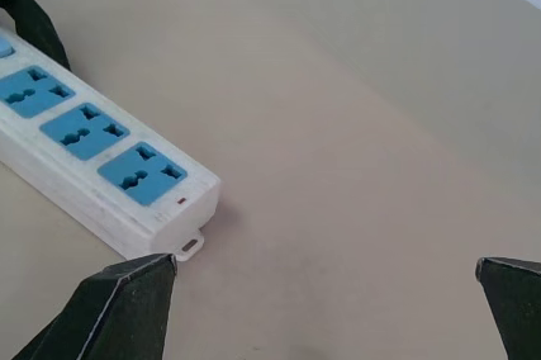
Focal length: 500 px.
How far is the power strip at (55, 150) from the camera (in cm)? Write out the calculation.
Physical span ≈ 5.9 cm
Endpoints: (31, 184), (97, 92)
Apparent span = √((97 - 31)² + (184 - 92)²) = 113 px
Distance = focal length × physical span / apparent span = 500 × 5.9 / 113 = 26.1 cm
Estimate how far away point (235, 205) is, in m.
0.289
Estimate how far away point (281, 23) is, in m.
0.412
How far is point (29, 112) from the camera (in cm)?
24.8
